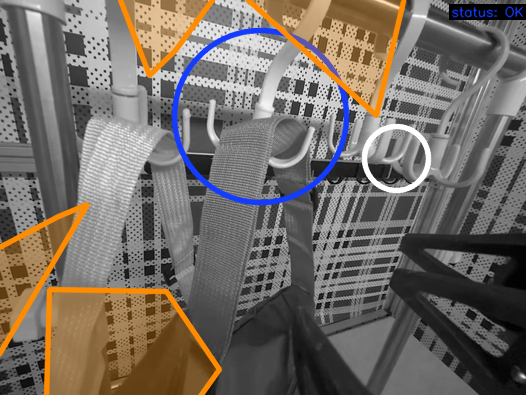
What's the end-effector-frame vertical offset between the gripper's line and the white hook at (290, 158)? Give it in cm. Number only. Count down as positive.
-2.8
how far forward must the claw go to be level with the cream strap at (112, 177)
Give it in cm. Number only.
2.9
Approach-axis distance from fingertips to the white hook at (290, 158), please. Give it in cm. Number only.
12.2
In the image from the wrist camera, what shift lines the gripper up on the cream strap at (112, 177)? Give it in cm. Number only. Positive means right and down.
(-5.6, -5.0)
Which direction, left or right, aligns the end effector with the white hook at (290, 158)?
right
